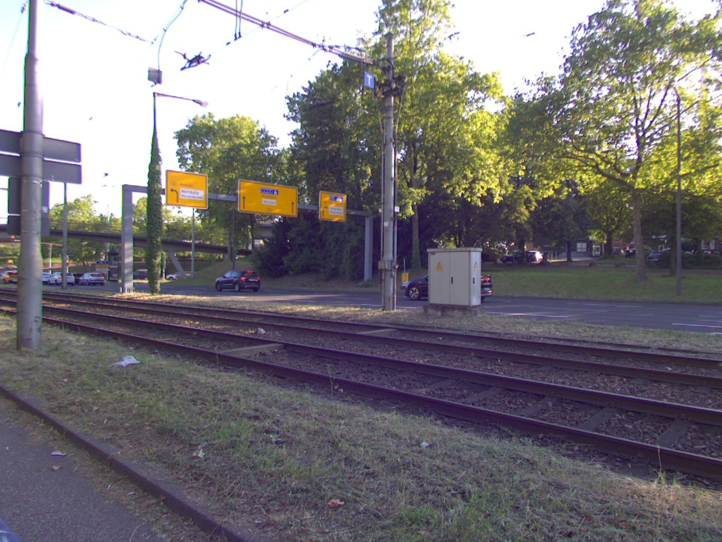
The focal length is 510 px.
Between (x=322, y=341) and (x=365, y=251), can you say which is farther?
(x=365, y=251)

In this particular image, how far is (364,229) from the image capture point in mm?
45320

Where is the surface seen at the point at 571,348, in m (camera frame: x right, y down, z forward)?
(3.87, 1.38, 9.16)

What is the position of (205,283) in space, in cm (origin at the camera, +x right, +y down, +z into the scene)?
(-1799, 134, 5944)

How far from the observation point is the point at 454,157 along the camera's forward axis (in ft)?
117

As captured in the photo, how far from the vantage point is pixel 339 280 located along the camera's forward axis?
146 ft

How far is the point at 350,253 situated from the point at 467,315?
3077 cm

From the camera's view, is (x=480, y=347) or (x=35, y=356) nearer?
(x=35, y=356)

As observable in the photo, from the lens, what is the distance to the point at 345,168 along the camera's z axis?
144 ft

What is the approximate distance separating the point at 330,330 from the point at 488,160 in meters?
24.1

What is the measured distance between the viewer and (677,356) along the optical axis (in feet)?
26.1

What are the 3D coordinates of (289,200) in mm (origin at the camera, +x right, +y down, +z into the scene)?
(-4846, -4688, 34595)

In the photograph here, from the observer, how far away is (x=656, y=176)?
31621 mm

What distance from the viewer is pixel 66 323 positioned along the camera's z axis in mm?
15450

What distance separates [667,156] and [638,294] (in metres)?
7.82

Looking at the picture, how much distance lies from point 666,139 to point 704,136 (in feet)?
5.84

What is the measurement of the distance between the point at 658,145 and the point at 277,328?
75.9 feet

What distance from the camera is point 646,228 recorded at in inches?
1371

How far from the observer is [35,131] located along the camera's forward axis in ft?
27.8

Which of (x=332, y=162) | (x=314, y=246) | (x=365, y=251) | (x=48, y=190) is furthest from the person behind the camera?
(x=314, y=246)

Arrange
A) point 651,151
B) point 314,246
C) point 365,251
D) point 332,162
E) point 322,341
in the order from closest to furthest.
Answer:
point 322,341, point 651,151, point 365,251, point 332,162, point 314,246

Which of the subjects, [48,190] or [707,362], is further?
[48,190]

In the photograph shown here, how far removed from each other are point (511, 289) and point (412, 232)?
10.6 m
